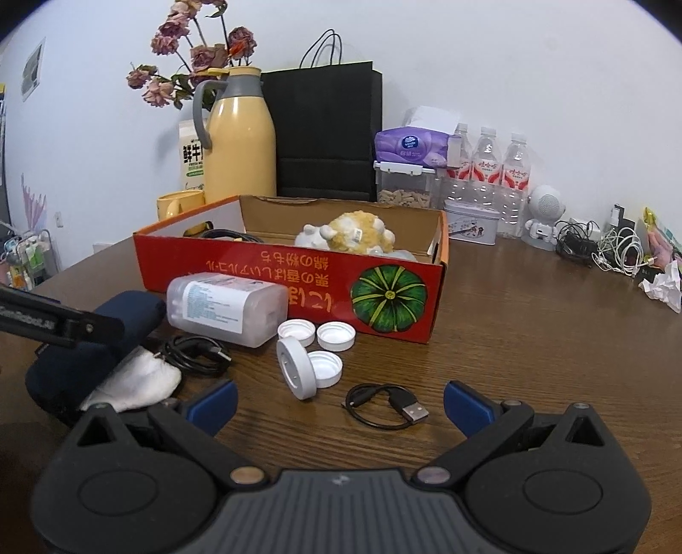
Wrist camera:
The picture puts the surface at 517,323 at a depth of 290 mm.
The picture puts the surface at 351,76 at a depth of 477 mm.
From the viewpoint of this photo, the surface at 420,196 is 530 mm away.
